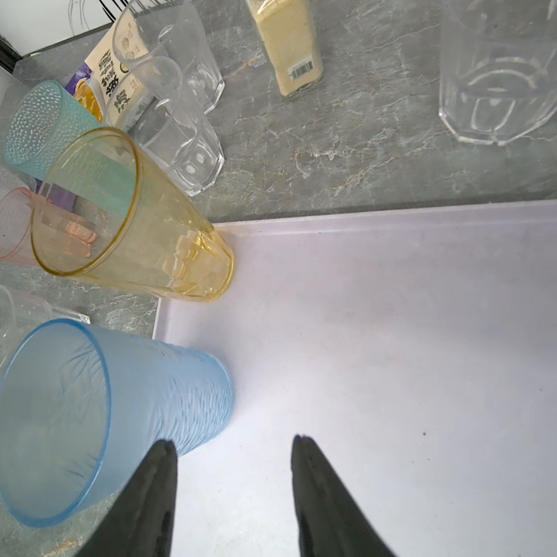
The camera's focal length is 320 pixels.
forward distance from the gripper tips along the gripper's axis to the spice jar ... 9.3 inches
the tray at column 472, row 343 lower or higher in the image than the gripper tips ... Higher
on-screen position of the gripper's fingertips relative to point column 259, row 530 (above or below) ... Above
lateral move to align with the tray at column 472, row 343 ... Right 5.9 inches
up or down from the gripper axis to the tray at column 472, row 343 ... Down
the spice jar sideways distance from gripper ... Right 1.8 inches
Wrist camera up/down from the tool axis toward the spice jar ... Up
